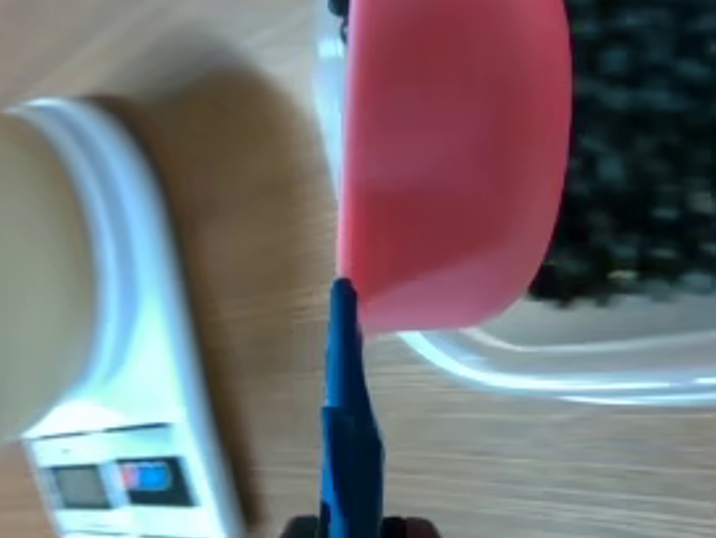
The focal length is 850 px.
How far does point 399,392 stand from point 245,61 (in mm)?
141

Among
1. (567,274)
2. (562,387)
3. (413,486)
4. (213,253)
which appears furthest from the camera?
(213,253)

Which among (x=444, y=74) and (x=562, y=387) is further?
(x=562, y=387)

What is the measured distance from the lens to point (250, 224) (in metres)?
0.343

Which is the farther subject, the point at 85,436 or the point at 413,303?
the point at 85,436

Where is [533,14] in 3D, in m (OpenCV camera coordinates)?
(0.026, -0.037, 0.124)

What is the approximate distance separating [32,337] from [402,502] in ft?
0.492

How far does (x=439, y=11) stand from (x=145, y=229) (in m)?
0.264

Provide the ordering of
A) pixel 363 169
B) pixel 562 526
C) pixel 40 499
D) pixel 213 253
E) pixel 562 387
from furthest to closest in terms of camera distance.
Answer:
1. pixel 40 499
2. pixel 213 253
3. pixel 562 526
4. pixel 562 387
5. pixel 363 169

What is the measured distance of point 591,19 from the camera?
0.657ft

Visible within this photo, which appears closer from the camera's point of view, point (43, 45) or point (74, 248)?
point (74, 248)

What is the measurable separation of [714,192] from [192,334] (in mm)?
251

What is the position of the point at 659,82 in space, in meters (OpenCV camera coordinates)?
(0.069, -0.043, 0.193)

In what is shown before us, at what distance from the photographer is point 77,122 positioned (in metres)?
0.377

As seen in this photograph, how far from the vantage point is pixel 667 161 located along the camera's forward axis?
0.633ft

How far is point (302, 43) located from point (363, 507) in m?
0.249

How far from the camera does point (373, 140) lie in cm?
11.7

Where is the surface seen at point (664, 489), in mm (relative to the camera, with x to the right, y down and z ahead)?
(86, 61, 237)

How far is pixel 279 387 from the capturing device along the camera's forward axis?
34.6 cm

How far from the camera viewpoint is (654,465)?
23.8cm

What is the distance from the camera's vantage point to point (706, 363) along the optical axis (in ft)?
0.490

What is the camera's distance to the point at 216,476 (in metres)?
0.362

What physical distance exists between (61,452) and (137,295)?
127 mm
